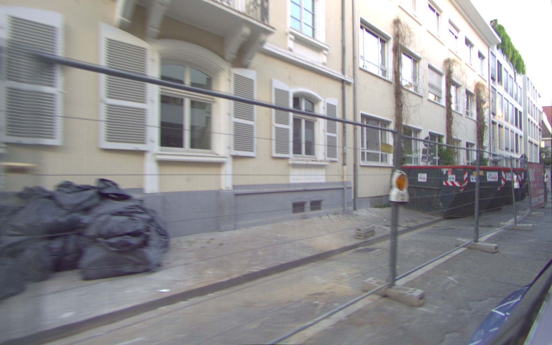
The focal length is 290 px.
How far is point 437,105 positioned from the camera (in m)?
17.4

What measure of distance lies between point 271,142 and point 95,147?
4.39m

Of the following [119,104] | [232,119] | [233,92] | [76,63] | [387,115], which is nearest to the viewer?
[76,63]

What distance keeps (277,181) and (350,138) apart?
4.14m

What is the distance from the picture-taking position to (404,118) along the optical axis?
553 inches

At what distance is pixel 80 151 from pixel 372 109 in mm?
10785

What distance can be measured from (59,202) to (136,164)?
63.2 inches

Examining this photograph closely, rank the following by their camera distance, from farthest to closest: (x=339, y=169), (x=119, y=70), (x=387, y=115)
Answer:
(x=387, y=115) > (x=339, y=169) > (x=119, y=70)

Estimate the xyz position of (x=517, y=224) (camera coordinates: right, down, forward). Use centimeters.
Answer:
(688, 150, 800)

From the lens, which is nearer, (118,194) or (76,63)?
(76,63)

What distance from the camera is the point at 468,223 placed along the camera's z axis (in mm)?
8953

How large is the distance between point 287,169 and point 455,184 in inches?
232

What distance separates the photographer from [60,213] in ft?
13.9

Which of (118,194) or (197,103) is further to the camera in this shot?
(197,103)

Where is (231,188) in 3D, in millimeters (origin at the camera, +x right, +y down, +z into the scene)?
(-1037, 477, 7250)

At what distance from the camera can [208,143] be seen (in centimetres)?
762

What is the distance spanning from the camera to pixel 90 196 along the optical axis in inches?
184

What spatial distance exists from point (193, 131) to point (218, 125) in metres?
1.19

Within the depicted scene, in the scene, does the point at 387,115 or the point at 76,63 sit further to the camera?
the point at 387,115

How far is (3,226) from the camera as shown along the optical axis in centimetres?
402

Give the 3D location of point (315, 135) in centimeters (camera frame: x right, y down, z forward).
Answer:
(151, -113, 990)

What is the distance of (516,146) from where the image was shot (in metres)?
34.2

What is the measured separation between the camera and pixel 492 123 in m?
26.2
